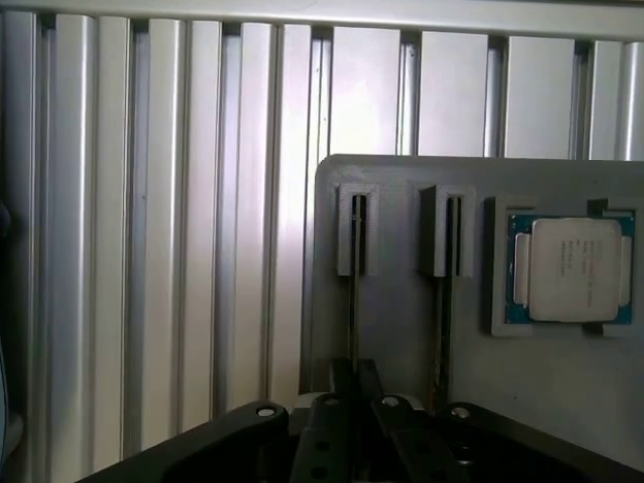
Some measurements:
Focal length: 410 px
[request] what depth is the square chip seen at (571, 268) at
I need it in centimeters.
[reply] That's 16.6 centimeters.
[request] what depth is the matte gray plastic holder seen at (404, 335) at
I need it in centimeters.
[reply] That's 17.6 centimeters.
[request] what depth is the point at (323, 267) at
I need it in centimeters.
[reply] That's 17.7 centimeters.
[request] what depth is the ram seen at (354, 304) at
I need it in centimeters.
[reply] That's 17.4 centimeters.
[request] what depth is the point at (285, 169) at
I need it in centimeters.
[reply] That's 18.0 centimeters.
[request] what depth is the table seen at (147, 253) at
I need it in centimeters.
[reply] That's 17.8 centimeters.
